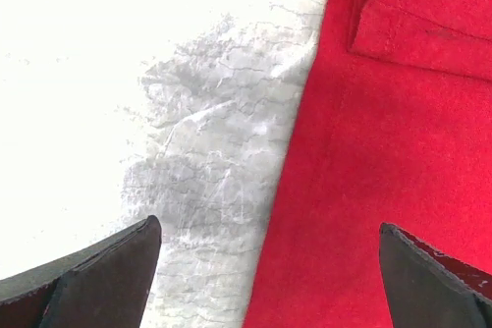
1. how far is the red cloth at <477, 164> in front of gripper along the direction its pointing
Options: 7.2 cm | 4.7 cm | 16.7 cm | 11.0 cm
7.2 cm
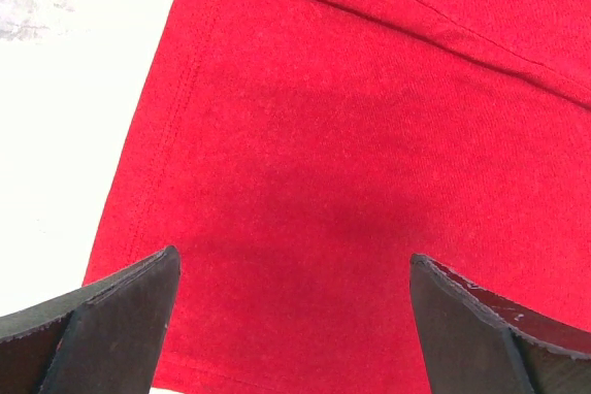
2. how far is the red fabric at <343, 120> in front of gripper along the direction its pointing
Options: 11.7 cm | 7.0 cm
11.7 cm
